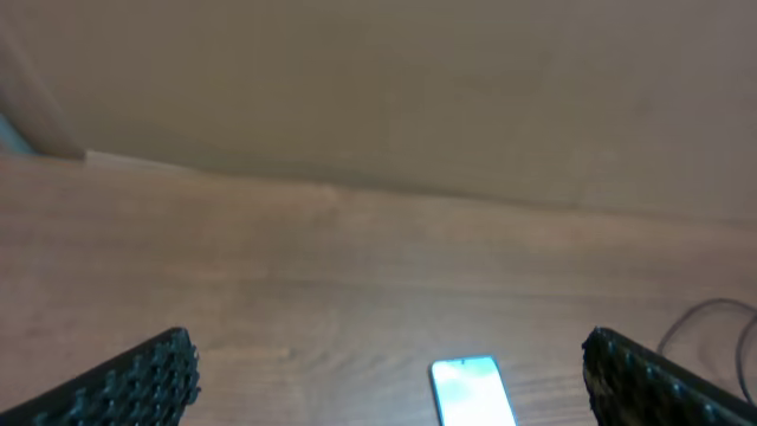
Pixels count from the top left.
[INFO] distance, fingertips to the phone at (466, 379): 35 cm
